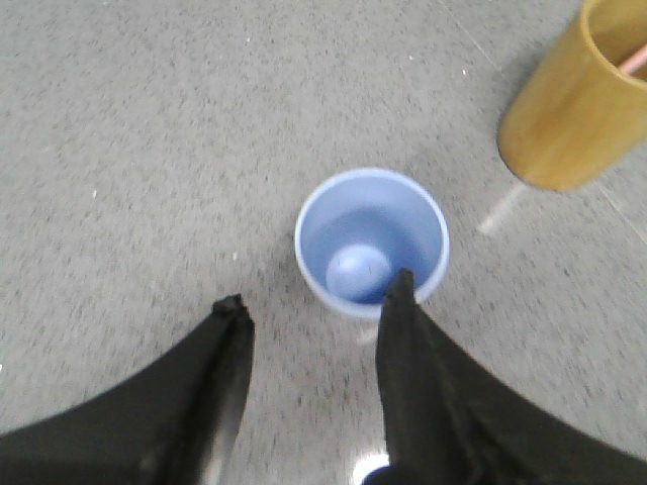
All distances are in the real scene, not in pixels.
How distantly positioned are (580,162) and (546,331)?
115 mm

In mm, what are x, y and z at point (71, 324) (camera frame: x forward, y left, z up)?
(347, 176, -73)

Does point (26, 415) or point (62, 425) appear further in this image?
point (26, 415)

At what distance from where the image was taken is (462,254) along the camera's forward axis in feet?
1.172

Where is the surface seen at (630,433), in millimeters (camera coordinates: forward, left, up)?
(317, -195, -136)

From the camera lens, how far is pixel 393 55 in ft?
1.357

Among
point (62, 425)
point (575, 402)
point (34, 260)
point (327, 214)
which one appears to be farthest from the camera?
point (34, 260)

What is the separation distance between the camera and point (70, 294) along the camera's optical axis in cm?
35.4

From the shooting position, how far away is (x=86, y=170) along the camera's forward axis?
38.5cm

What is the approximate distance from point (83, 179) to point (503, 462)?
15.21 inches

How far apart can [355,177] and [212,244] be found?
5.78 inches

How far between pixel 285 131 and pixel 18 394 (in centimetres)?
26.1

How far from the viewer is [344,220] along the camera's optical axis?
0.313 meters

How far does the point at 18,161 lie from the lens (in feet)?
1.276

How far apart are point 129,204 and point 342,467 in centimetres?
23.8

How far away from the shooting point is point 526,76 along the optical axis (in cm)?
40.4

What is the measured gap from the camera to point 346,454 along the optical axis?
317 millimetres

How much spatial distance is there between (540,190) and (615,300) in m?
0.091

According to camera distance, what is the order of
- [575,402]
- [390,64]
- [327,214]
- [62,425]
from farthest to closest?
[390,64] > [575,402] > [327,214] > [62,425]

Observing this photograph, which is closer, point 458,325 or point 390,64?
point 458,325

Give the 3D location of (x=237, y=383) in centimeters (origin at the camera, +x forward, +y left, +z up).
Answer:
(10.3, 1.8, -3.4)

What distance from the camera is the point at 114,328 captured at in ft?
1.134

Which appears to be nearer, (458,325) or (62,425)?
(62,425)
